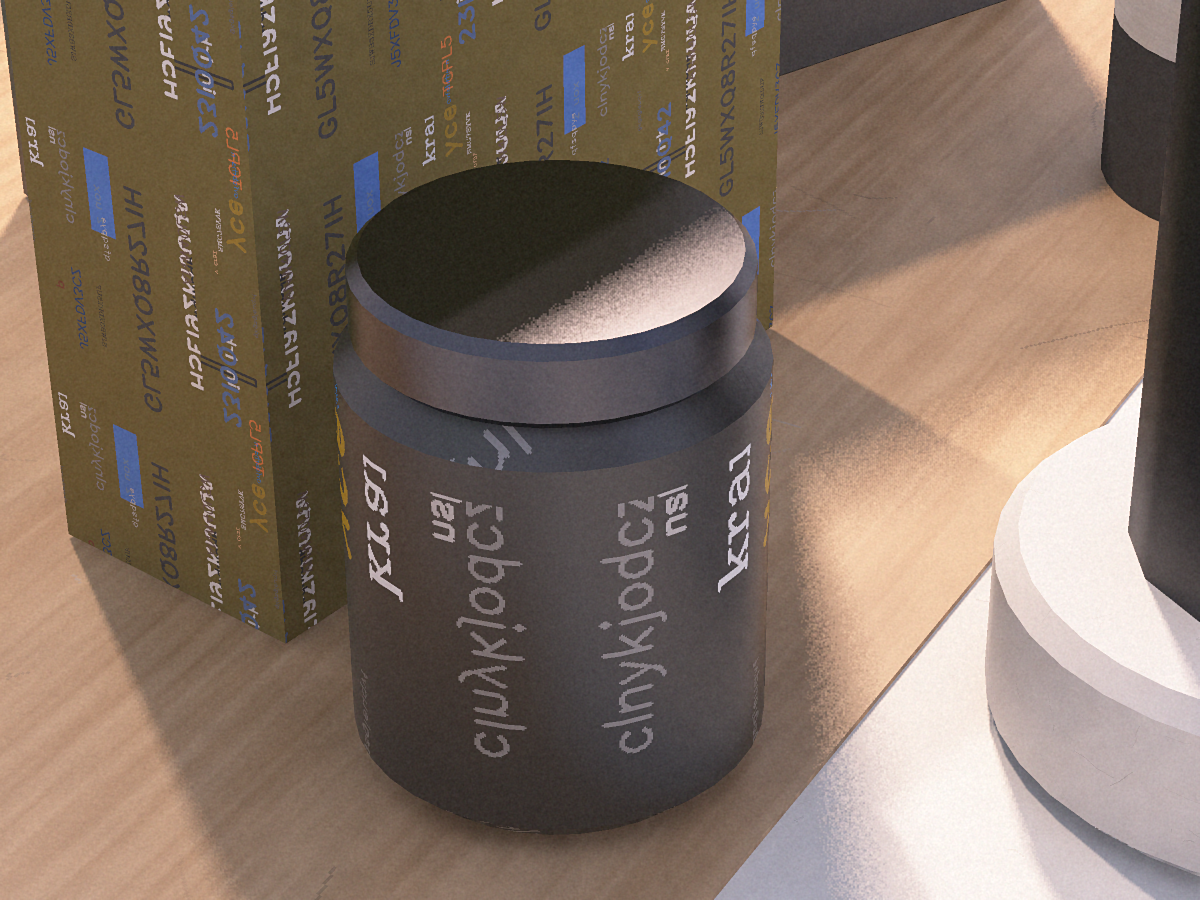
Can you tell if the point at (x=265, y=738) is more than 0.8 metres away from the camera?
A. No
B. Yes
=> A. No
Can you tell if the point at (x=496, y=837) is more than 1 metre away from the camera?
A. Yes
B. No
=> B. No
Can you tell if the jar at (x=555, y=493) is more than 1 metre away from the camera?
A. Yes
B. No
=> B. No
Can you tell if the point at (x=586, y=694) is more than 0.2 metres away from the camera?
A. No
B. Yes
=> B. Yes
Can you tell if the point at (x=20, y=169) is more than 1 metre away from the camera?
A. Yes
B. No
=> B. No
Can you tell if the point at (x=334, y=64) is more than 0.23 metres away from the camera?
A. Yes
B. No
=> A. Yes
